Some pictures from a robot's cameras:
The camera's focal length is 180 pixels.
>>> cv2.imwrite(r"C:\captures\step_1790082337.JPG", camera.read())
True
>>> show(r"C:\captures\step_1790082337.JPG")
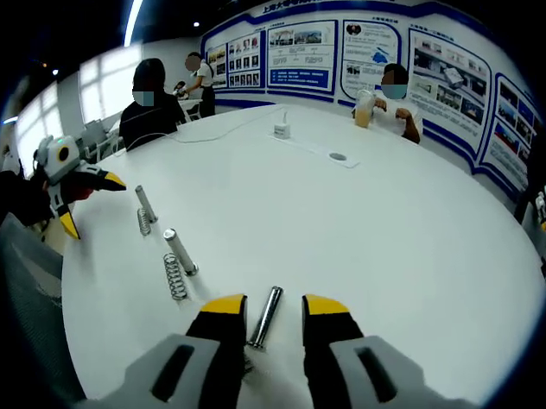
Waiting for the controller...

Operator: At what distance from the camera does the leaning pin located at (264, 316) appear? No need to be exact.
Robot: I'd estimate 129 millimetres.
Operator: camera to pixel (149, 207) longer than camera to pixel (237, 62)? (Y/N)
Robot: N.
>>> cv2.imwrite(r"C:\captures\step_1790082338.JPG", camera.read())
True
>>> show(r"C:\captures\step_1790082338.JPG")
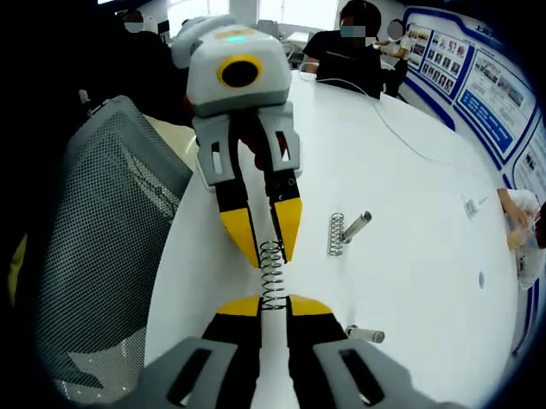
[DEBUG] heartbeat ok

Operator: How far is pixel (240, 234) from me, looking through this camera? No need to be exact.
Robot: 128 millimetres from the camera.
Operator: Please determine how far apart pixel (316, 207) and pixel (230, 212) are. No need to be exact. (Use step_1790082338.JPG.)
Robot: Roughly 134 millimetres in a straight line.
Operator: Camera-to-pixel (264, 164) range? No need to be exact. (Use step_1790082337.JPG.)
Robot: 347 millimetres from the camera.
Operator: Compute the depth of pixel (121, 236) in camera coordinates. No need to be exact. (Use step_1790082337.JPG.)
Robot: Maybe 196 millimetres.
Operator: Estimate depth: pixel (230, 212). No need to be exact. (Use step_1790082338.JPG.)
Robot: Around 128 millimetres.
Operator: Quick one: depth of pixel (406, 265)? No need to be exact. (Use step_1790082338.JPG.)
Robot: Estimated at 189 millimetres.
